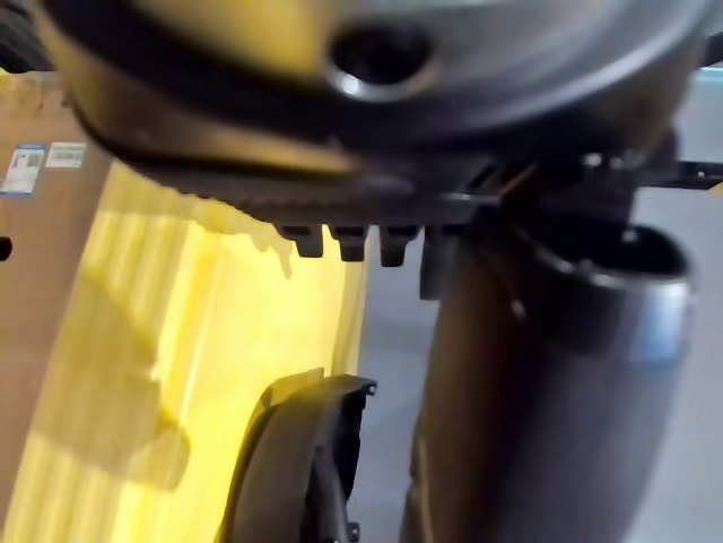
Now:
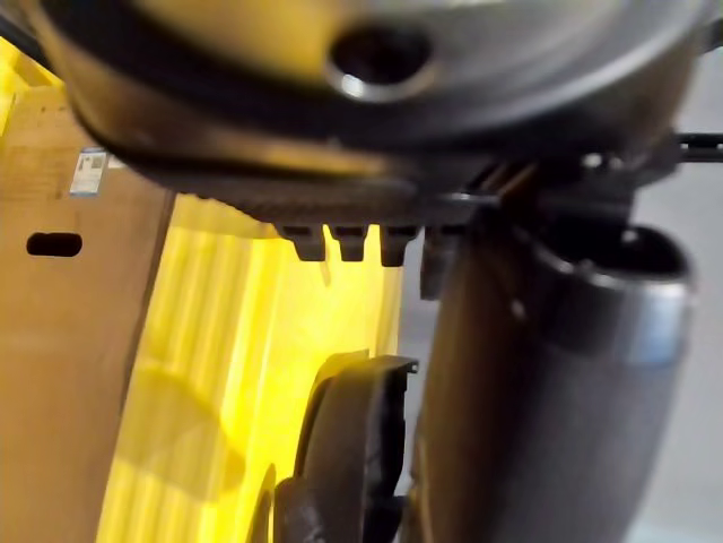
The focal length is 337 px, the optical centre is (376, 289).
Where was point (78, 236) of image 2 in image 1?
[8, 240]
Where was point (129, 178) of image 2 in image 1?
[69, 176]
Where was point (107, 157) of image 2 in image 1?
[46, 155]
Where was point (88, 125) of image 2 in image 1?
on the gripper
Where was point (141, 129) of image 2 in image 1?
on the gripper
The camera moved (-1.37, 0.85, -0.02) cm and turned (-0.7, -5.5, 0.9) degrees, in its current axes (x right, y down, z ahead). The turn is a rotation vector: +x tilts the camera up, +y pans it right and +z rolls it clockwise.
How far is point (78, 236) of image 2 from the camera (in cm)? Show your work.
Same point in image 1: (8, 240)
Lens distortion: small
Corrected for the turn = (8, 240) rotated by (0.7, 5.5, -0.9) degrees = (71, 245)
Shift in y = 245 − 236 = 9 px, too small to triangulate
Estimated depth ≈ 40.8 cm
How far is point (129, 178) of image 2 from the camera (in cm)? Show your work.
Same point in image 1: (69, 176)
Lens distortion: small
Corrected for the turn = (69, 176) rotated by (0.7, 5.5, -0.9) degrees = (121, 185)
Shift in x = 121 − 129 = -8 px, too small to triangulate
Estimated depth ≈ 40.4 cm
